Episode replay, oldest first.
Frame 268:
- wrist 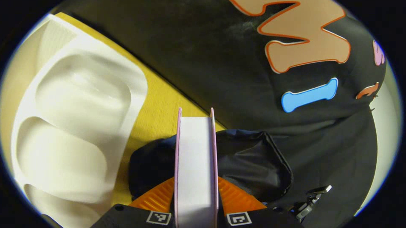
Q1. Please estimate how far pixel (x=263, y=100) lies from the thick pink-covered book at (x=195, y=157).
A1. 42.5 cm

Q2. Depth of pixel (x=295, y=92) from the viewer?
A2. 39.1 cm

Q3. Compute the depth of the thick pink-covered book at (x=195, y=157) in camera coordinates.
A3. 10.6 cm

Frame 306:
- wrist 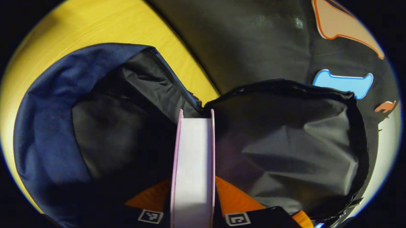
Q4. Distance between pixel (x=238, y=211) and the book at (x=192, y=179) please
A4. 4.6 cm

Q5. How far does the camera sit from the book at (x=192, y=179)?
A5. 9.4 cm

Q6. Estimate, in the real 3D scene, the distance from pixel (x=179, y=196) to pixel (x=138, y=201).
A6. 3.2 cm

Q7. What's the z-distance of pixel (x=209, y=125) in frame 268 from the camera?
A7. 12.4 cm

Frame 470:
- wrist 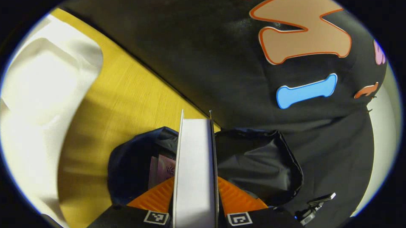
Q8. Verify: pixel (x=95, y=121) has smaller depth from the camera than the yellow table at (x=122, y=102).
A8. yes

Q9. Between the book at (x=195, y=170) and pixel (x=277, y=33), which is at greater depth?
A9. pixel (x=277, y=33)

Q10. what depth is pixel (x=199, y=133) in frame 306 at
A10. 12.1 cm

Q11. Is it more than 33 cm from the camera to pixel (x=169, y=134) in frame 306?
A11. no

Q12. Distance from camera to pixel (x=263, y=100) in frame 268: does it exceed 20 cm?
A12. yes

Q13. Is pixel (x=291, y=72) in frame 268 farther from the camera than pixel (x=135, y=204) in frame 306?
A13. yes

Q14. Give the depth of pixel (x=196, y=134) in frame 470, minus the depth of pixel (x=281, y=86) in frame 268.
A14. -24.0 cm

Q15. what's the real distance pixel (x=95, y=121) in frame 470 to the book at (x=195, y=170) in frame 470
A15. 24.5 cm

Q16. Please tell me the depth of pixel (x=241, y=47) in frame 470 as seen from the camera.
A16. 28.0 cm

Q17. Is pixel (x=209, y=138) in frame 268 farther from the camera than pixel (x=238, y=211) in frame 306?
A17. yes

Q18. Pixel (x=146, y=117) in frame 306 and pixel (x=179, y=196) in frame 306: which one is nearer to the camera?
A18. pixel (x=179, y=196) in frame 306

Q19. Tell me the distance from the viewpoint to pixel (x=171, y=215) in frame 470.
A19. 6.9 cm

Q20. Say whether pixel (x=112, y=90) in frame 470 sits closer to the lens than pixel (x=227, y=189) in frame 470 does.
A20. no

